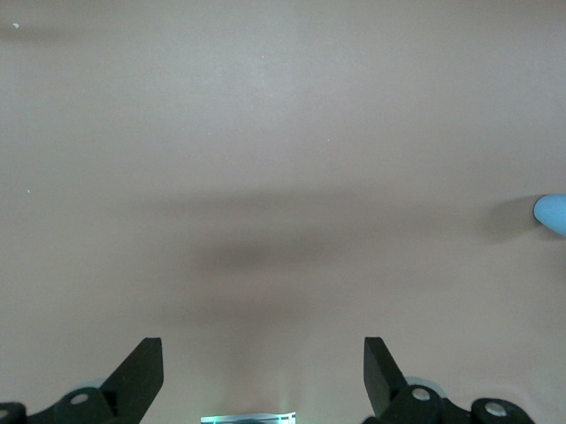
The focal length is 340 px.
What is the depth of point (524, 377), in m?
0.744
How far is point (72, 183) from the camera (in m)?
0.565
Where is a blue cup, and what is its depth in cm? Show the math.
Pixel: (553, 213)
Edges: (549, 194), (549, 229)
Apparent size = 229 - 194 = 35 px
Actual size ~ 6.2 cm
Distance from the camera = focal length * actual size / apparent size = 340 * 6.2 / 35 = 60.2 cm
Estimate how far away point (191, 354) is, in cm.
67.0
